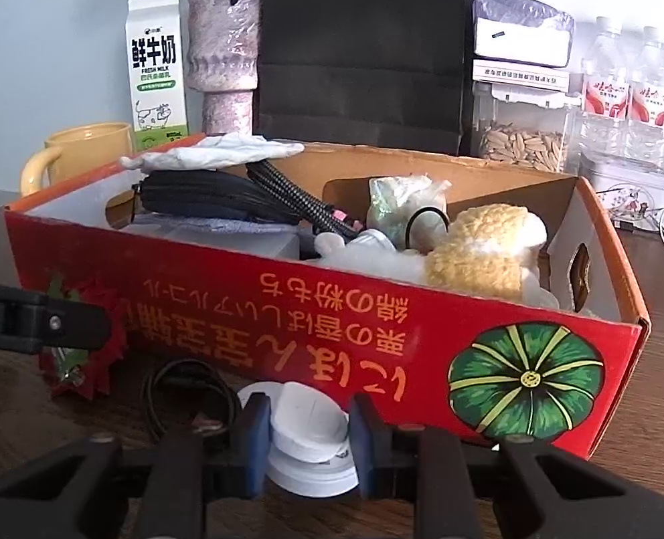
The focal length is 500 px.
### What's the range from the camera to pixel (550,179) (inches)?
13.7 in.

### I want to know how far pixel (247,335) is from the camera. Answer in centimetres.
21.1 cm.

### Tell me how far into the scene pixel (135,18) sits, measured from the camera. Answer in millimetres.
556 mm.

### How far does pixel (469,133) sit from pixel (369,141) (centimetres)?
11.6 cm.

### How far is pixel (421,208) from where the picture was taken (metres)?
0.334 m.

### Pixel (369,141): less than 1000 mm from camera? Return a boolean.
True

